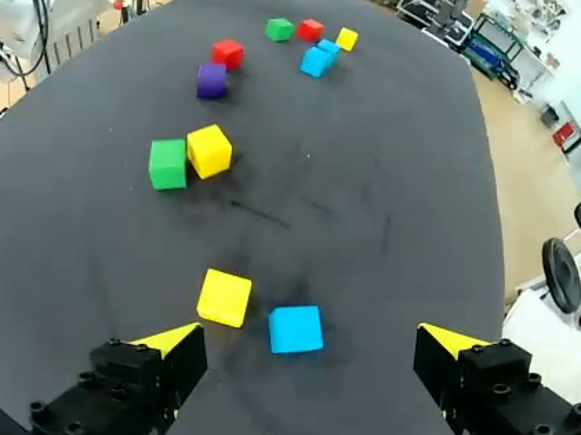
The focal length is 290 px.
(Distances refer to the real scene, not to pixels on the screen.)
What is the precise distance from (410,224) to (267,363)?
0.199 metres

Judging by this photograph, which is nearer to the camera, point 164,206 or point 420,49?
point 164,206

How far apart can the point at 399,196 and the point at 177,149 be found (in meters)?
0.229

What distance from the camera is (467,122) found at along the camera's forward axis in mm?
445

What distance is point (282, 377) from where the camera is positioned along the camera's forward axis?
0.615 ft

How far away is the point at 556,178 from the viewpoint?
87.17 inches

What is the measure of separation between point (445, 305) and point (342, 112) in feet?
0.848

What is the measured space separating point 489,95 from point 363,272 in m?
3.499

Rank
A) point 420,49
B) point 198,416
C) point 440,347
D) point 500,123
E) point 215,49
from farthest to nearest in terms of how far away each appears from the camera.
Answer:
1. point 500,123
2. point 420,49
3. point 215,49
4. point 198,416
5. point 440,347

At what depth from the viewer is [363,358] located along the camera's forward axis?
0.207 meters

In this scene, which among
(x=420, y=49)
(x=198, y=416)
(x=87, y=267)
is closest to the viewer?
(x=198, y=416)

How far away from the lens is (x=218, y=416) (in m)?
0.163

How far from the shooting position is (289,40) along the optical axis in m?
0.420

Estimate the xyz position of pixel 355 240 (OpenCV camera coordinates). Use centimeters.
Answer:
(5.9, 2.1, 26.0)

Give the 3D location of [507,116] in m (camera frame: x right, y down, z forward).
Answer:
(2.370, -1.163, 2.447)

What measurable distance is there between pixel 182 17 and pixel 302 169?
38.4cm

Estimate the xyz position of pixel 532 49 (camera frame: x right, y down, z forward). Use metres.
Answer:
(3.424, -2.556, 2.607)

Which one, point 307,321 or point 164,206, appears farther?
point 164,206

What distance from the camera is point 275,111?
321 mm

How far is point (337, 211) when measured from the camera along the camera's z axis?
0.892 ft

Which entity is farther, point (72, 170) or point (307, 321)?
point (72, 170)

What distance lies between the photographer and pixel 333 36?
0.470 meters

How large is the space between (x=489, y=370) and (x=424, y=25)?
12.573 ft
